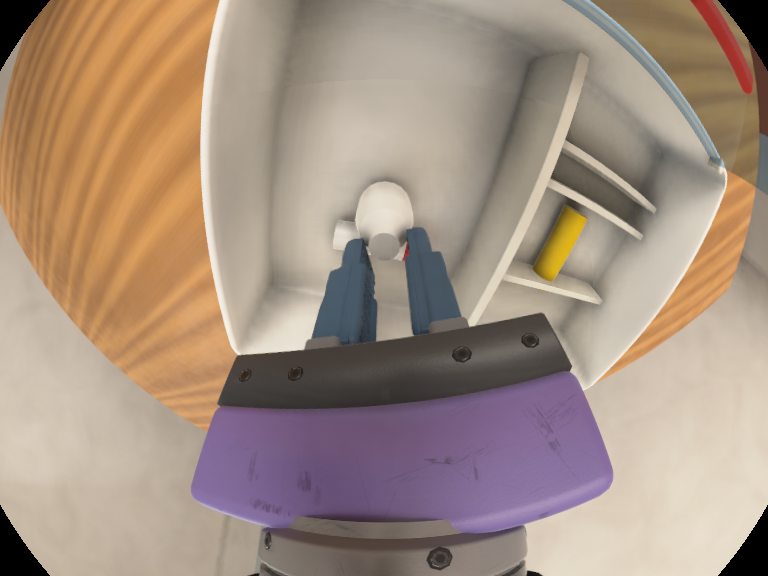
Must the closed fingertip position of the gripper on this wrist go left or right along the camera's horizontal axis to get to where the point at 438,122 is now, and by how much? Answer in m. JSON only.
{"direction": "right", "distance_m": 0.033}

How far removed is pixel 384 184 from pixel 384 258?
0.059m

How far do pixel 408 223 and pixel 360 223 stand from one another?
0.087 feet

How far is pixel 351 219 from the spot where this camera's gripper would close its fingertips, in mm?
64

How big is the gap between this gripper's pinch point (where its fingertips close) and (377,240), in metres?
0.024

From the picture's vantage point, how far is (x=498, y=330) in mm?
63

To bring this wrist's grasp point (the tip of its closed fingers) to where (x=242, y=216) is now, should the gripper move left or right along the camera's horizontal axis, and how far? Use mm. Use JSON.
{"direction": "left", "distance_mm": 89}

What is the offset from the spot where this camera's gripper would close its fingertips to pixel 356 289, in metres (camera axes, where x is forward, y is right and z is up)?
(-0.044, -0.015, -0.020)

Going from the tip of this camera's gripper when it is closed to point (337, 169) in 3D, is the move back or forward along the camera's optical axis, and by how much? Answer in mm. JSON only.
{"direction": "forward", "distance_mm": 22}

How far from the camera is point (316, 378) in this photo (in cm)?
6.4

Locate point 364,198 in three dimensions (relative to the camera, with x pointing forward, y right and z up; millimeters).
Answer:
(155, -12, 54)

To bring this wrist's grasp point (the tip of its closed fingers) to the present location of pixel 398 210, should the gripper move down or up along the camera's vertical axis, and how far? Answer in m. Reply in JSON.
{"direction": "up", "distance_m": 0.023}

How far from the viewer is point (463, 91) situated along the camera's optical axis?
13.8 centimetres

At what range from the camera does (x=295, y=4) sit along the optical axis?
89 mm

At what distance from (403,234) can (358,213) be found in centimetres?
3.1

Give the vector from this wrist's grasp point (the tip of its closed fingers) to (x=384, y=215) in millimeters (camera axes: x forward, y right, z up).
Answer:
(-16, -3, 19)

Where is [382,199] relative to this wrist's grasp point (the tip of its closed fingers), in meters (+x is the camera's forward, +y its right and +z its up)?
(-0.008, -0.004, 0.030)

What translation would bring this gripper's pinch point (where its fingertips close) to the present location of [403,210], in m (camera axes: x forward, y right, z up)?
(-0.008, 0.008, 0.024)

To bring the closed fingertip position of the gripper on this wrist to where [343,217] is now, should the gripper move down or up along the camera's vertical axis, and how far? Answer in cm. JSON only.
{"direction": "up", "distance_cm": 3.5}

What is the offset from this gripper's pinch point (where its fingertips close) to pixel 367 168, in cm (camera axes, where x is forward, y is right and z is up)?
(2.2, -1.5, 6.5)
